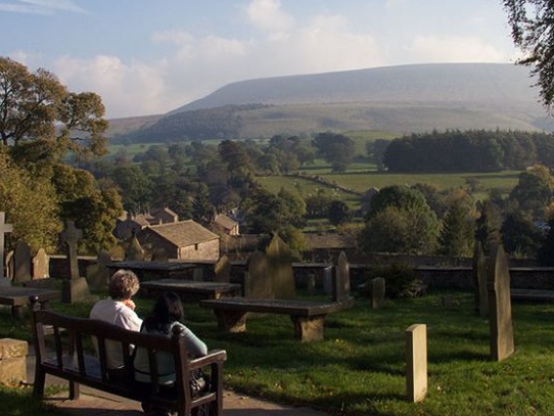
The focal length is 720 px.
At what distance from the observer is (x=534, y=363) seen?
897 centimetres

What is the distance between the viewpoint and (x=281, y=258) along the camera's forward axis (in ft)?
44.4

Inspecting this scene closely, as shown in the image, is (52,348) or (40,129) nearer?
(52,348)

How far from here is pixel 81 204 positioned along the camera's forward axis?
1511 inches

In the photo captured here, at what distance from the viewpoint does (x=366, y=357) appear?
31.3ft

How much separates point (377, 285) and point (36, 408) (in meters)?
8.87

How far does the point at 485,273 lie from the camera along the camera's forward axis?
1357 centimetres

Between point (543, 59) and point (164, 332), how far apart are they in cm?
1253

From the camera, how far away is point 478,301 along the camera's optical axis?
13.7 metres

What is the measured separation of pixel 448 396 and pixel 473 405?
1.32ft

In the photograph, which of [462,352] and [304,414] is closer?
[304,414]

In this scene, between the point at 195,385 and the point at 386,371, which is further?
the point at 386,371

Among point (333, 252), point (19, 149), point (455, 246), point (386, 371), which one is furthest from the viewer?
point (455, 246)

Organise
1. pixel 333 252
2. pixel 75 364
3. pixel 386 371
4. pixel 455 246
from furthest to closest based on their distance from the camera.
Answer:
1. pixel 455 246
2. pixel 333 252
3. pixel 386 371
4. pixel 75 364

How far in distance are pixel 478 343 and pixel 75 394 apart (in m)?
5.73

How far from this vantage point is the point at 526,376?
8315 millimetres

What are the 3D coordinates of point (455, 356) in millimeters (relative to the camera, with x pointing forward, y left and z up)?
(9457, -2321, -1927)

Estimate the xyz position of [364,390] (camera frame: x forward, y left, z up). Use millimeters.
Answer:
(7854, -943, -1973)

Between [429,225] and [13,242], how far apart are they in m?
45.0

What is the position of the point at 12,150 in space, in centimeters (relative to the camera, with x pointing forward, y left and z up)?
(3648, 1336, 290)

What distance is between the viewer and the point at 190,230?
62.4 meters

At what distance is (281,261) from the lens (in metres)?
13.5

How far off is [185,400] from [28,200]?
2359 centimetres
